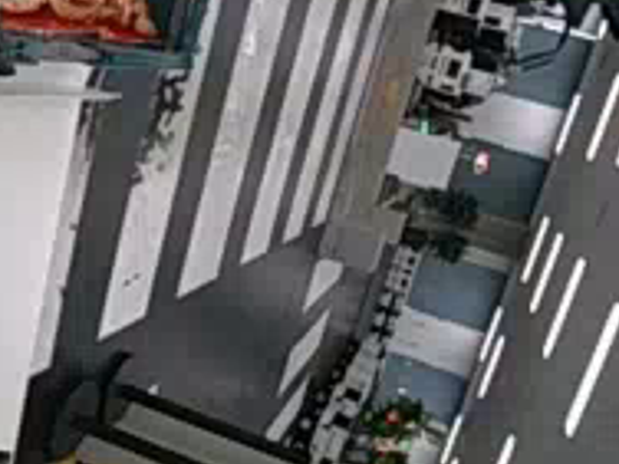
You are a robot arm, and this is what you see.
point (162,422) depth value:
3.2 m.
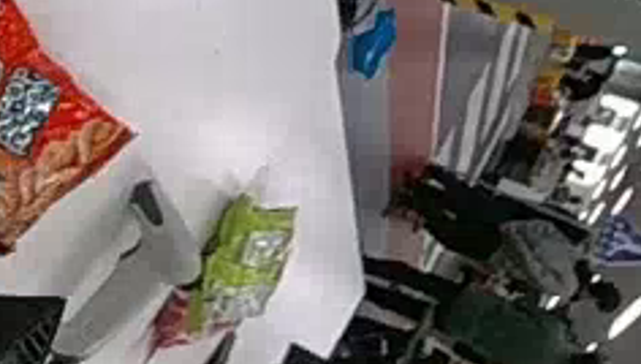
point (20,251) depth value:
0.4 m.
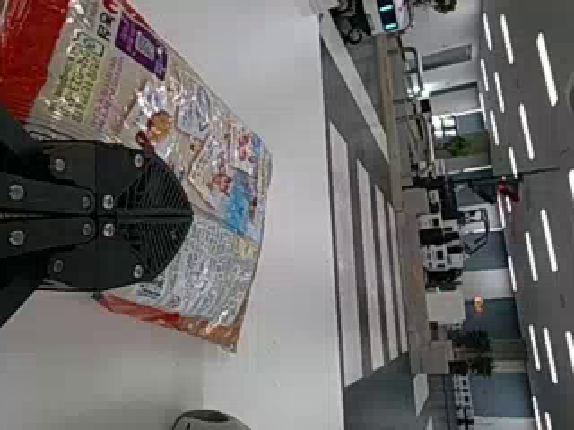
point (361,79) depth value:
5.2 m.
